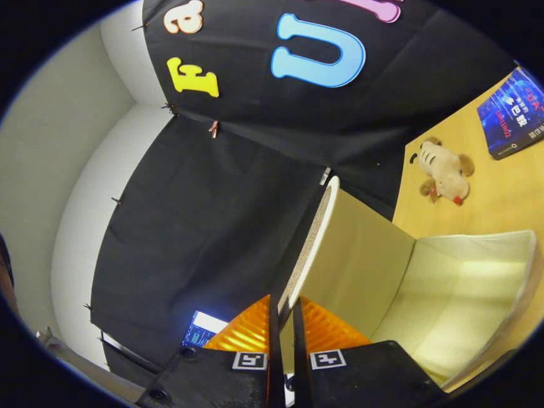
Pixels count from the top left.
(1) At what distance from the camera does the surface at (113, 229) appear?
[1] 68.6 cm [2] 104.8 cm
Solution: [2] 104.8 cm
(2) How much distance lies between the surface at (237, 231) and the surface at (428, 184), point to point?
[1] 54.2 cm [2] 84.2 cm [3] 34.9 cm
Solution: [2] 84.2 cm
(3) Depth comparison between the surface at (428, 184) and the surface at (237, 231): which is farther?
[1] the surface at (237, 231) [2] the surface at (428, 184)
Solution: [1] the surface at (237, 231)
(4) What depth would a depth sensor at the camera report for the surface at (119, 288)?
[1] 180.7 cm [2] 87.2 cm [3] 374.7 cm
Solution: [2] 87.2 cm
(5) Determine whether the surface at (310, 148) is positioned at a distance of less than 50 cm from the camera.
[1] No [2] Yes
Solution: [1] No
(6) camera to the surface at (213, 84) distance pls
[1] 143.2 cm [2] 227.2 cm [3] 56.9 cm [4] 90.3 cm
Solution: [4] 90.3 cm
(7) Can you tell how far the surface at (458, 200) is from the camera?
[1] 50.7 cm [2] 31.6 cm
Solution: [2] 31.6 cm
(8) Measure how far the surface at (119, 288) and the surface at (113, 229) are from each other.
[1] 26.8 cm [2] 119.4 cm [3] 72.6 cm [4] 44.1 cm
Solution: [4] 44.1 cm
